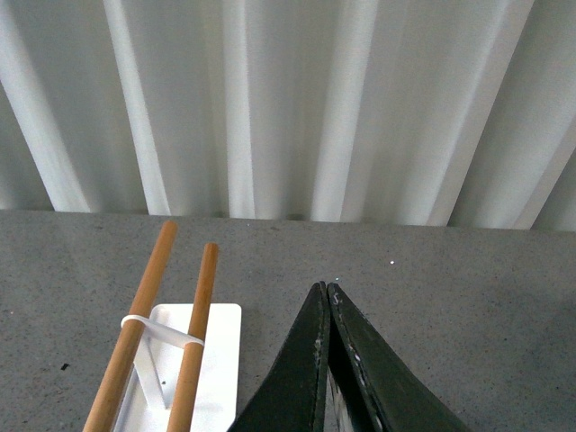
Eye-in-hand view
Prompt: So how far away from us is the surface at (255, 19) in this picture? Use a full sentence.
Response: The camera is separated from the surface at (255, 19) by 42.2 cm.

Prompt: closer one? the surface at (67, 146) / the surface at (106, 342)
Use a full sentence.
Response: Of the surface at (67, 146) and the surface at (106, 342), nearest the camera position is the surface at (106, 342).

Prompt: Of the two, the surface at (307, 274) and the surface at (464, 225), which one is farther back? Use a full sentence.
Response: Of the surface at (307, 274) and the surface at (464, 225), the one farther from the camera is the surface at (464, 225).

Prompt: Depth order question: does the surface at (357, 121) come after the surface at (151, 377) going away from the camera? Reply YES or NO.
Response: YES

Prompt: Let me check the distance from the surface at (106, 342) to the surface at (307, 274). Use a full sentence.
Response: The Euclidean distance from the surface at (106, 342) to the surface at (307, 274) measures 26.1 cm.

